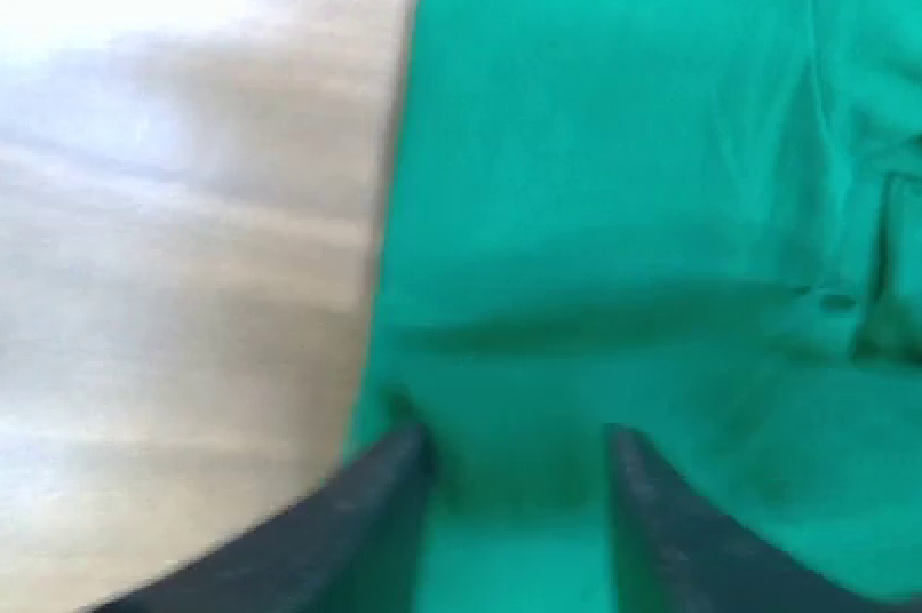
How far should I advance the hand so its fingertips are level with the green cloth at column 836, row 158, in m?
0.073 m in the pointing direction.
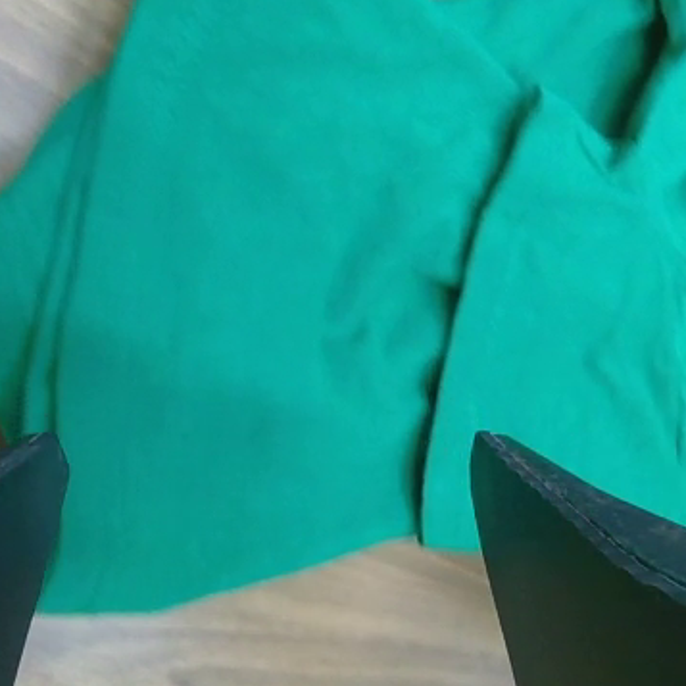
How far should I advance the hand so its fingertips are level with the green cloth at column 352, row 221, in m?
0.104 m in the pointing direction.
